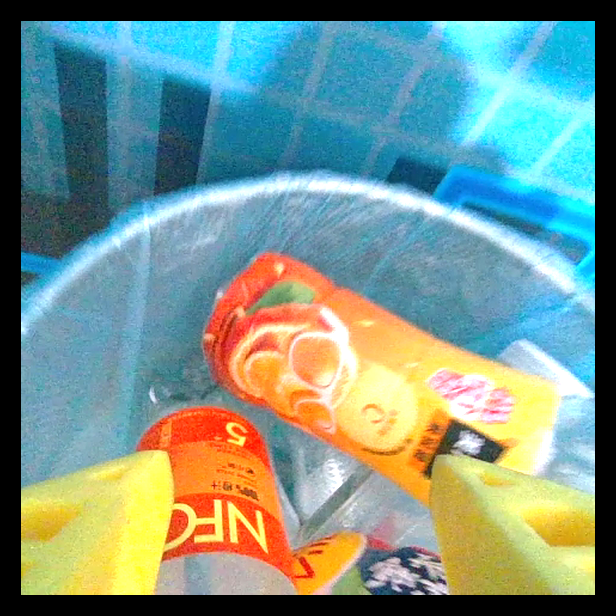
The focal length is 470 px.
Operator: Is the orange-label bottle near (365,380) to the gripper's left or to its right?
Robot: right
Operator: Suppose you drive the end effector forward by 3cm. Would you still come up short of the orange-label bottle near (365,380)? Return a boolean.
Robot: true
